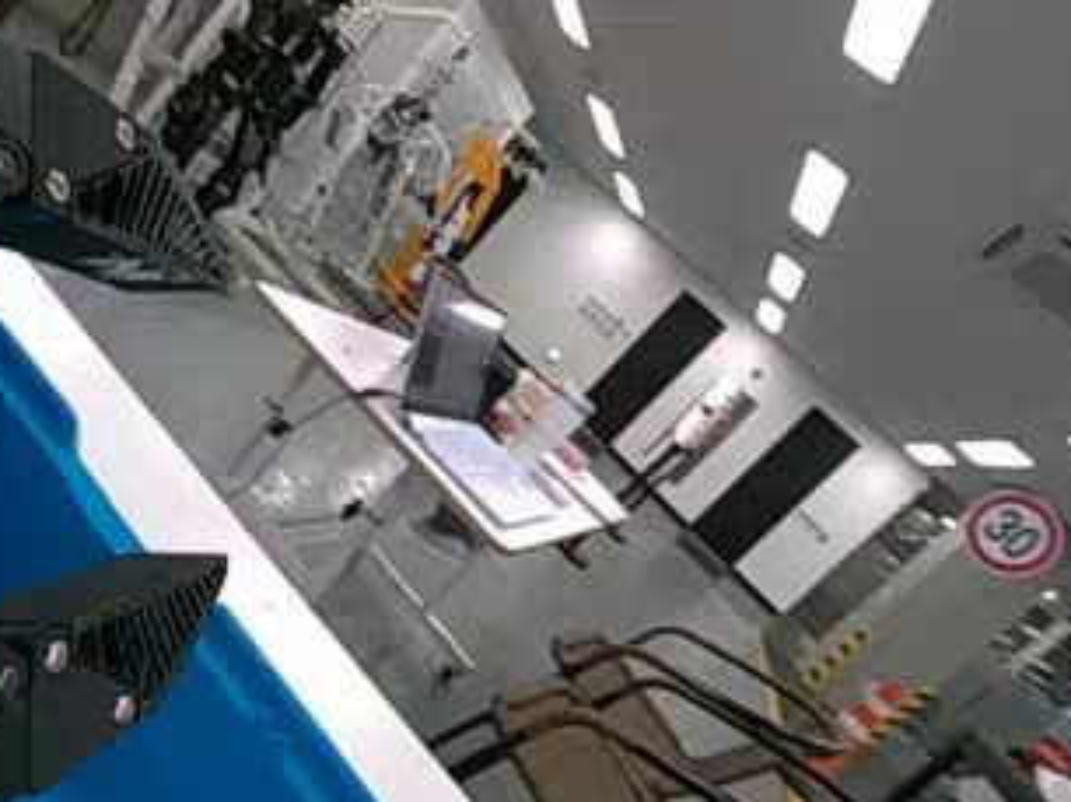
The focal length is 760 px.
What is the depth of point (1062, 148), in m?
2.89
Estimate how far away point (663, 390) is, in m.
8.28
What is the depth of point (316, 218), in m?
5.36
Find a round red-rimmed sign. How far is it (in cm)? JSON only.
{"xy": [1013, 523], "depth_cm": 408.2}
